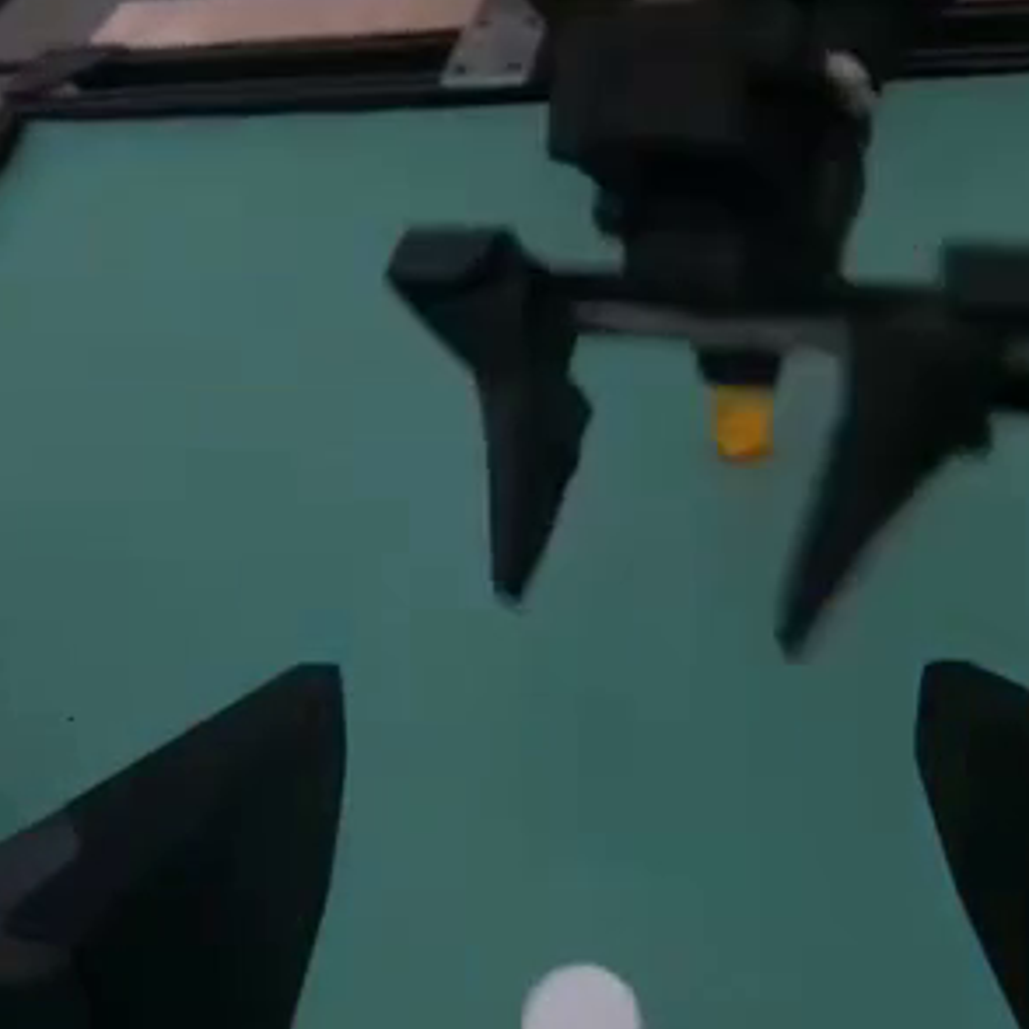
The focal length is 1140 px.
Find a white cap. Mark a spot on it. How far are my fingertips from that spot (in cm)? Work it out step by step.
Where the fingertips would meet: pixel (636, 720), depth ~ 11.0 cm
White cap: pixel (579, 1013), depth ~ 25.9 cm
Forward = object depth - fingertip depth = 25.9 - 11.0 = 14.9 cm
Right of the fingertips ~ 0.1 cm
Down from the fingertips ~ 9.3 cm
Distance = sqrt(forward**2 + right**2 + down**2) = sqrt(14.9**2 + 0.1**2 + 9.3**2) = 17.6 cm
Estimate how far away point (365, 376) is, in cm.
50.6
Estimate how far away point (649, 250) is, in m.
0.282
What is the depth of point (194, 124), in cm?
68.6
